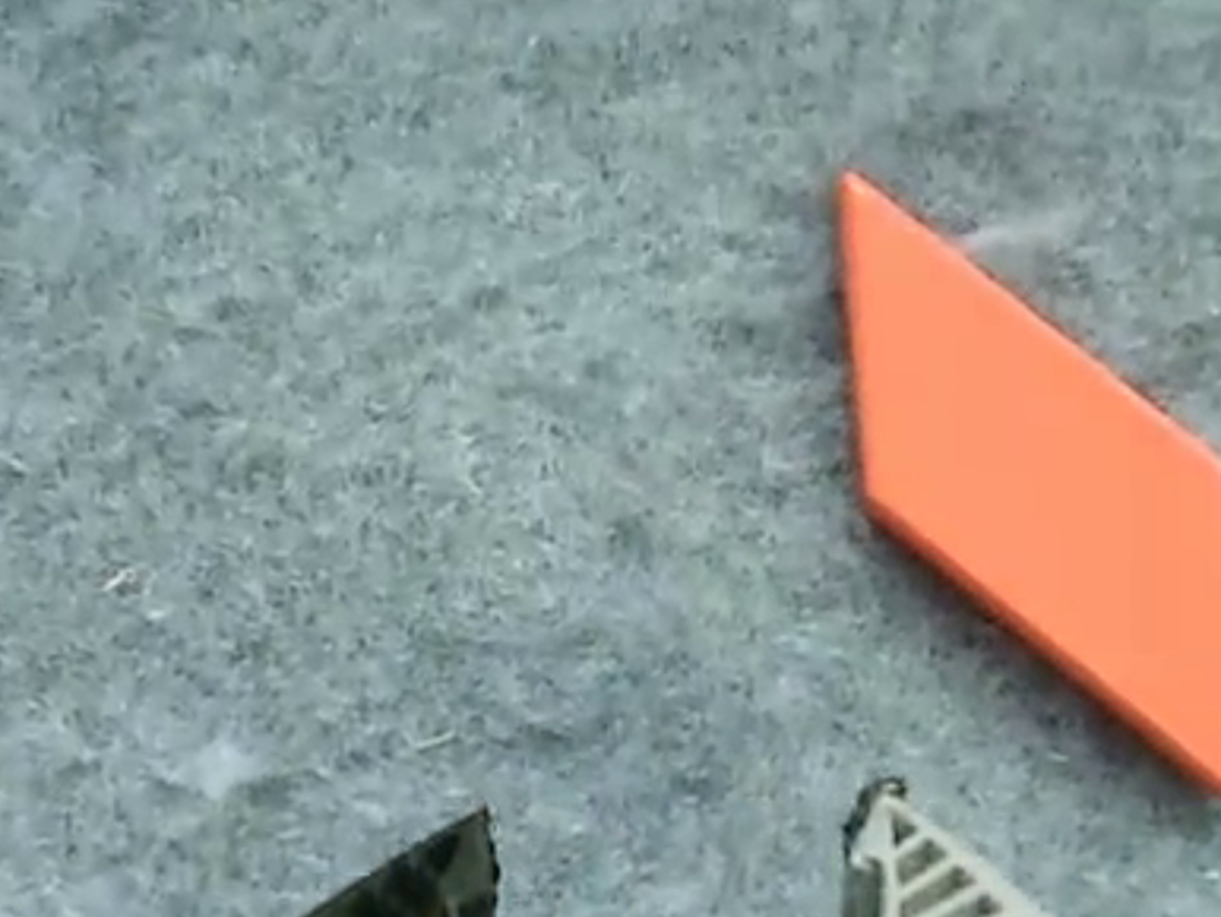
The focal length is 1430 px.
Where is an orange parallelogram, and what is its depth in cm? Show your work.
Location: (1045, 488)
Endpoints: (962, 590), (1128, 383)
Size in the image = √((1128 - 962)² + (590 - 383)²) = 265 px
Real size ≈ 2.6 cm
Depth = focal length · real size / size in the image = 1430 · 2.6 / 265 = 14.0 cm
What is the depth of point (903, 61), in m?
0.156
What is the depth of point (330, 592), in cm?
16.0
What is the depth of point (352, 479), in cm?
16.0
